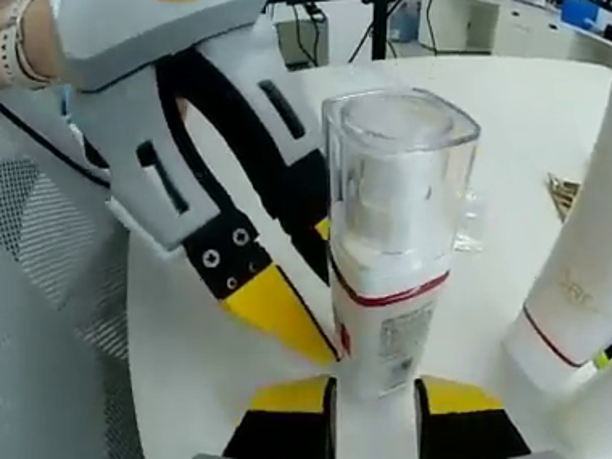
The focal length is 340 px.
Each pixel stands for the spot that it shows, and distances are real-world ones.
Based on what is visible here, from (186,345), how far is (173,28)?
0.476ft

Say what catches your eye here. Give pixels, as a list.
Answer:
- red band (392, 298)

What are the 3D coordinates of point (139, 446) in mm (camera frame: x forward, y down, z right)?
(128, 104, -88)

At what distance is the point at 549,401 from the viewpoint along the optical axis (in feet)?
0.37

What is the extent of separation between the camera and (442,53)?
9.913 ft

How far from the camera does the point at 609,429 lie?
72 mm

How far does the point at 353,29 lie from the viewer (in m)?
1.74

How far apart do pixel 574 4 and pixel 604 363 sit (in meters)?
2.79

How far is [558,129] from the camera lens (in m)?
0.31

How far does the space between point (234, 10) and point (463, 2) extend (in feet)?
12.17

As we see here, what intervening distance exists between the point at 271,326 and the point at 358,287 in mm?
41

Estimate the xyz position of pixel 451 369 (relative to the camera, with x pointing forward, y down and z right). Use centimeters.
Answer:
(13.9, 6.6, 6.5)

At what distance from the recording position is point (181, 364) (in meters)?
0.16

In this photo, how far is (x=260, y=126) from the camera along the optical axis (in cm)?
12.0

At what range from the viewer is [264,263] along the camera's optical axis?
0.356ft

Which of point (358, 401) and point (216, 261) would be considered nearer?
point (216, 261)

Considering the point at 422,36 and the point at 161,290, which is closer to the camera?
the point at 161,290

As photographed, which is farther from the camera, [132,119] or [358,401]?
[358,401]
